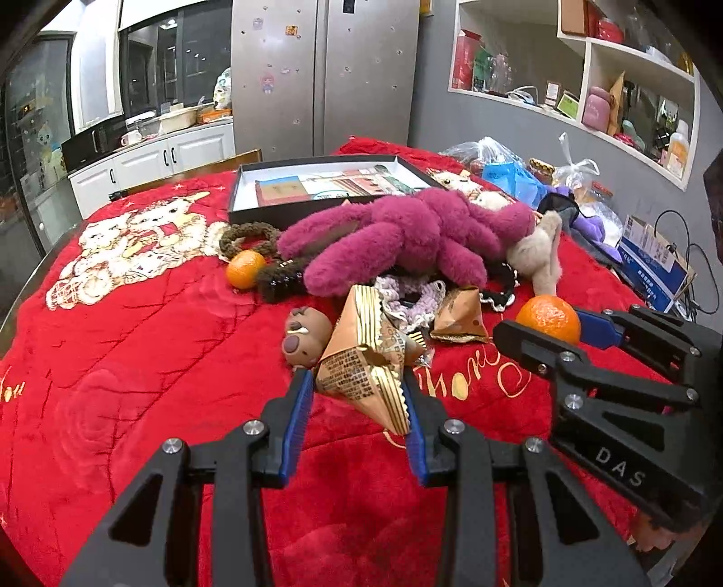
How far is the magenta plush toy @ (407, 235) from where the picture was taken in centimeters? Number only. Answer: 20.8
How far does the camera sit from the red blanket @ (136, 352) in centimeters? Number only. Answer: 18.7
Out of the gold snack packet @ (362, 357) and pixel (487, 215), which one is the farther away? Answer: pixel (487, 215)
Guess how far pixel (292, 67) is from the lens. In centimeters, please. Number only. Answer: 89.9
